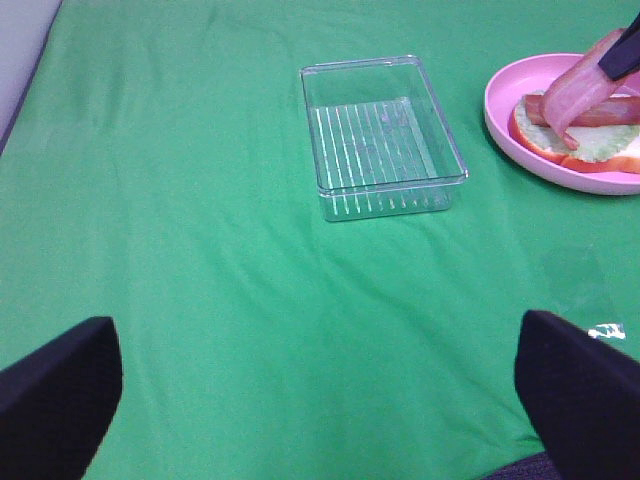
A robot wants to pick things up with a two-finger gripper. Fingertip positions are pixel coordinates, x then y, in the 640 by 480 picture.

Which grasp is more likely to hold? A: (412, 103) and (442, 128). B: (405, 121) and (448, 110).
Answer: B

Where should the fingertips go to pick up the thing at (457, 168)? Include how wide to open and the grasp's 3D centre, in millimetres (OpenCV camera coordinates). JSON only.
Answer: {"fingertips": [[407, 129], [457, 132]], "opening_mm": 51, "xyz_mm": [118, -90, 510]}

